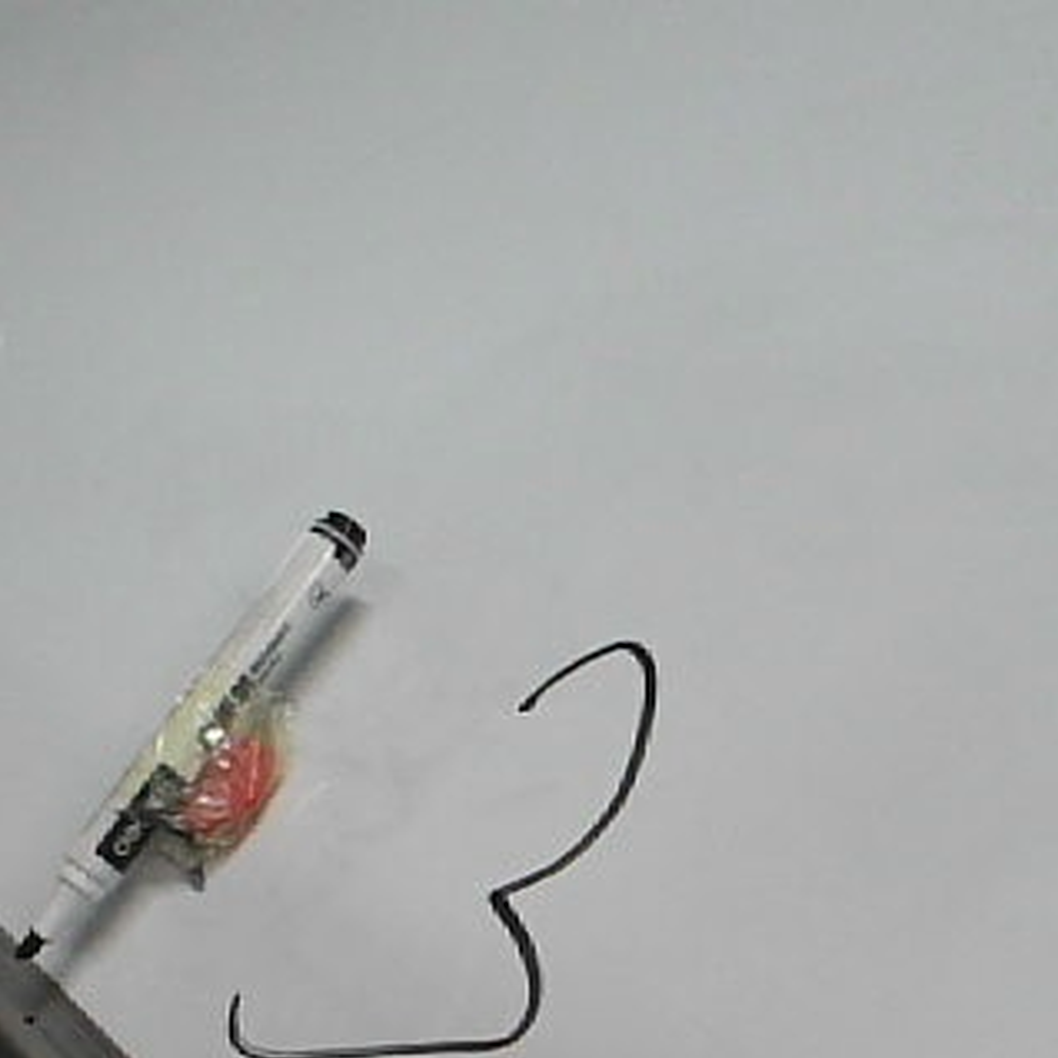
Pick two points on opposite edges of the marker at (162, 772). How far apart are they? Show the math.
Real size: about 13.9 cm
Endpoints: (25, 957), (351, 519)
Apparent size = sqrt((351 - 25)^2 + (957 - 519)^2) = 546 px
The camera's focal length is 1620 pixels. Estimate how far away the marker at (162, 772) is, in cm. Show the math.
Distance = focal length * real size / apparent size = 1620 * 13.9 / 546 = 41.2 cm
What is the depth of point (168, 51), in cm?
69.8
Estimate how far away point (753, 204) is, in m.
0.441
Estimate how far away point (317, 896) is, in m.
0.384
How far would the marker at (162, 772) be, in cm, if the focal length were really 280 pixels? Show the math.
Distance = focal length * real size / apparent size = 280 * 13.9 / 546 = 7.1 cm
